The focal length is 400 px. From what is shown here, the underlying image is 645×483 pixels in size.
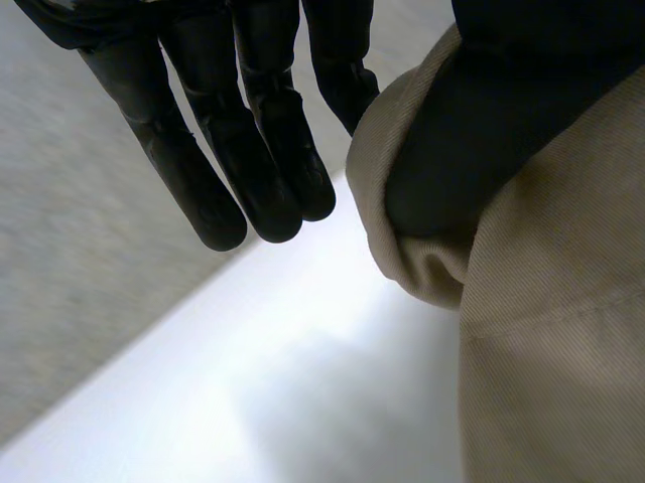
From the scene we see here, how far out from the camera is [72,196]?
51.3cm

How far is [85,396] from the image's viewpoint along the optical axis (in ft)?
1.658

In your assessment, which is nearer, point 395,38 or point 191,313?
point 191,313

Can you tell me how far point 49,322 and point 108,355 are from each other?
8.8 centimetres

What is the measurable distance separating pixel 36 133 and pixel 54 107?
0.040 metres

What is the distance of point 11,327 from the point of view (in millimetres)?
496

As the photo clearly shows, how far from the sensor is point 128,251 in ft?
1.827

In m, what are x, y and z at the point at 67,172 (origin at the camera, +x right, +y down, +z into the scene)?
(-0.331, -0.094, 0.507)

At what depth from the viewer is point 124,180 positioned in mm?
544

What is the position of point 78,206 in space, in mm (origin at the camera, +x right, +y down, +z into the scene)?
(-324, -50, 518)

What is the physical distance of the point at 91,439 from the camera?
1.355 feet

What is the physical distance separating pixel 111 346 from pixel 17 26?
41.8cm

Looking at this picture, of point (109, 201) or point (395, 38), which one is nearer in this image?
point (109, 201)

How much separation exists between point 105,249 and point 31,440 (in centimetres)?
25.0

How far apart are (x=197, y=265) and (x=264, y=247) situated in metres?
0.108

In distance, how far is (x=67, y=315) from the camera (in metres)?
0.526

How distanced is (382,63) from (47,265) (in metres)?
0.649

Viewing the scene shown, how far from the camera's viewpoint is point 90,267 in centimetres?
53.5

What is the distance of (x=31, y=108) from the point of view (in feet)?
1.573

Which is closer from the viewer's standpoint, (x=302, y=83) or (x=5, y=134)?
(x=5, y=134)

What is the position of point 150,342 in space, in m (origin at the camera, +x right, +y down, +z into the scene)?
(-0.239, 0.135, 0.544)
